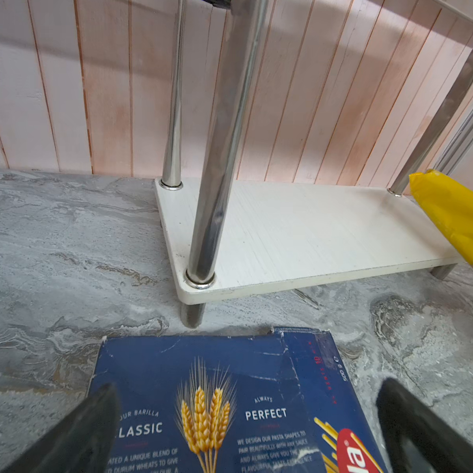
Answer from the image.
How far must you still advance to be level with the yellow PASTATIME bag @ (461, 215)? Report lengths in cm. No need to be exact. Tell me briefly.
Answer:
Something like 27cm.
Left of the end effector or right of it, where's the yellow PASTATIME bag? Tell me briefly.
Answer:
Easy: right.
How much reach is still needed along the approach axis to get level with the Barilla box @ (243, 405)? Report lengths in cm. No need to be exact. Tell me briefly.
Answer:
Close to 5cm.
Work out how much the end effector should move sideways and vertically to point at the Barilla box. Report lengths in cm. No need to be exact. Tell me briefly.
Answer:
Approximately 0cm left and 8cm down.
